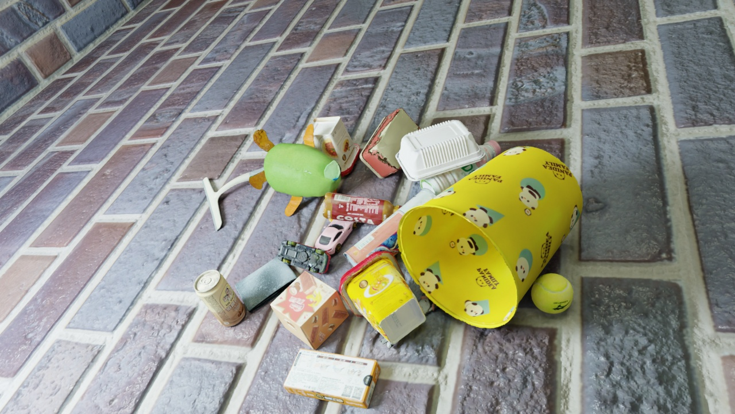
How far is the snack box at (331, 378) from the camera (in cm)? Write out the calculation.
Edges: (290, 369), (375, 385)
Physical span ≈ 14.6 cm
Span in pixels = √((375 − 290)² + (385 − 369)²) = 86 px
Focal length ≈ 530 px
Depth = focal length × physical span ÷ span in pixels = 530 × 14.6 ÷ 86 = 90.0 cm
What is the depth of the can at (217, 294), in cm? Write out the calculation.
Edges: (200, 273), (239, 322)
Physical span ≈ 12.3 cm
Span in pixels = √((239 − 200)² + (322 − 273)²) = 63 px
Depth = focal length × physical span ÷ span in pixels = 530 × 12.3 ÷ 63 = 103.5 cm
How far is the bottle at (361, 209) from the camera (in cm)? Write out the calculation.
Edges: (324, 198), (399, 207)
Physical span ≈ 16.1 cm
Span in pixels = √((399 − 324)² + (207 − 198)²) = 76 px
Depth = focal length × physical span ÷ span in pixels = 530 × 16.1 ÷ 76 = 112.3 cm
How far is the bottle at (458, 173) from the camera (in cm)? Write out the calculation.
Edges: (423, 190), (499, 144)
Physical span ≈ 19.5 cm
Span in pixels = √((499 − 423)² + (190 − 144)²) = 89 px
Depth = focal length × physical span ÷ span in pixels = 530 × 19.5 ÷ 89 = 116.1 cm
